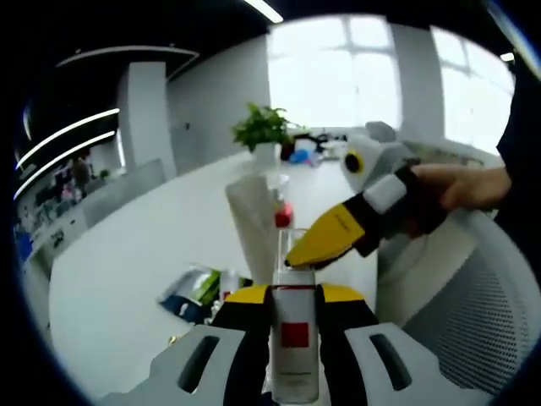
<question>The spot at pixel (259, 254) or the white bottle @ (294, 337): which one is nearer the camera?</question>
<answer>the white bottle @ (294, 337)</answer>
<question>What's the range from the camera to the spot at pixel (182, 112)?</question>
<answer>239.5 centimetres</answer>
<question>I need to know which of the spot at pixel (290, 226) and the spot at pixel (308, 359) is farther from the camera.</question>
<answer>the spot at pixel (290, 226)</answer>
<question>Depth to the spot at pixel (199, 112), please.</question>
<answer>235.5 centimetres</answer>
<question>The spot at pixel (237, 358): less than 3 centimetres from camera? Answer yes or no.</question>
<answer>no</answer>
